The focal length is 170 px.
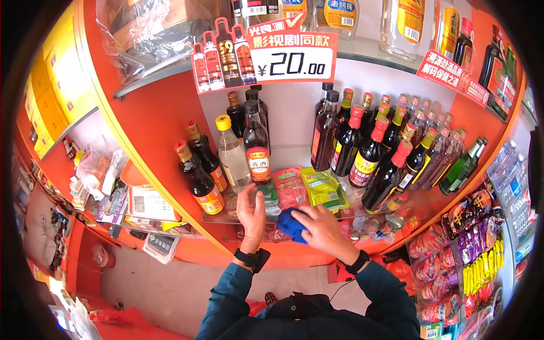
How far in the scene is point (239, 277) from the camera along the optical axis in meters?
0.345

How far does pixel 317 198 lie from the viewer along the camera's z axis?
25.04 inches

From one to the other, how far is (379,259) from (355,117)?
1.122 meters

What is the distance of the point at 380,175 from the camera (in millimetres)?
370

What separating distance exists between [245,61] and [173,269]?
1.647 meters

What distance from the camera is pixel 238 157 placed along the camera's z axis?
1.380ft

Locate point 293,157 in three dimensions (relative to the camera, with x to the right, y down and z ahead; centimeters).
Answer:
(6.6, -5.4, 70.2)

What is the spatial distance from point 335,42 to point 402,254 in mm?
1383

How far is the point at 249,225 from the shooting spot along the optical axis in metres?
0.396

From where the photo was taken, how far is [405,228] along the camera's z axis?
732 millimetres

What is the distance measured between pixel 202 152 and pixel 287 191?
370mm

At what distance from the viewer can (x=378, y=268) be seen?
0.288 metres

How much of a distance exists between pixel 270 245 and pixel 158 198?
119.8cm

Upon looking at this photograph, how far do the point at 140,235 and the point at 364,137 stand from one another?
4.116 feet

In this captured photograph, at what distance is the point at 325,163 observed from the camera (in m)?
0.553

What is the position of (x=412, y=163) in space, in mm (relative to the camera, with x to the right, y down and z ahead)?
(391, -22, 391)

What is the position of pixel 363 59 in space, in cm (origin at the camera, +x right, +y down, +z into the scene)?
(9.3, -11.9, 14.2)

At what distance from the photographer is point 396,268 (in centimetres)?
86.3
